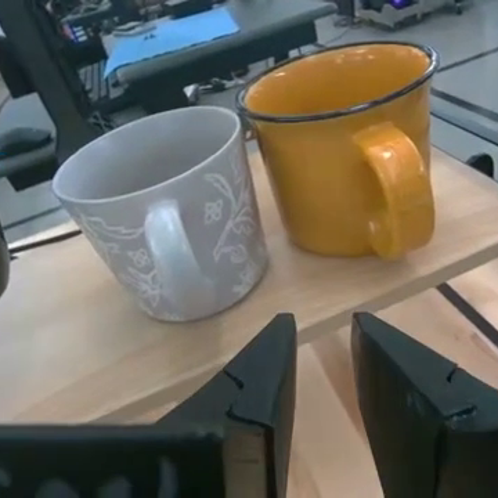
gripper opening for the glossy yellow-orange mug near x=368, y=115:
0.091 m
depth of the glossy yellow-orange mug near x=368, y=115:
0.206 m
width (the white mug near x=177, y=240):
0.085 m
the white mug near x=177, y=240 size along longest axis:
0.124 m
the glossy yellow-orange mug near x=368, y=115 longest dimension:
0.134 m
